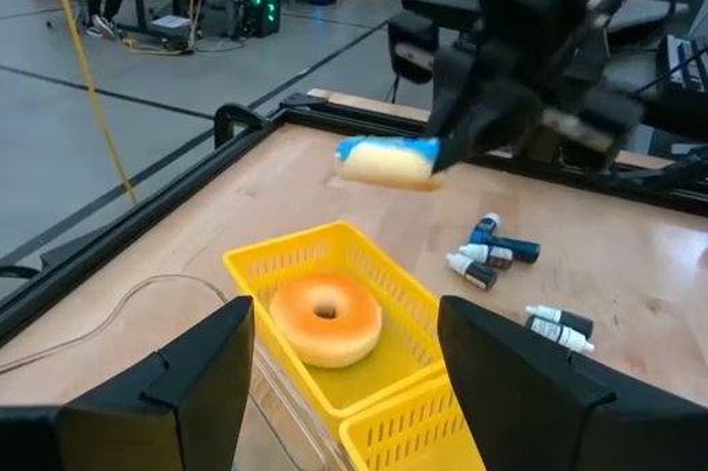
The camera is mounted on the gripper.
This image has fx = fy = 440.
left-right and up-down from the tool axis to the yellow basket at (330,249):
right: 0.010 m, down: 0.079 m
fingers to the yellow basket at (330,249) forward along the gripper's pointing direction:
0.240 m
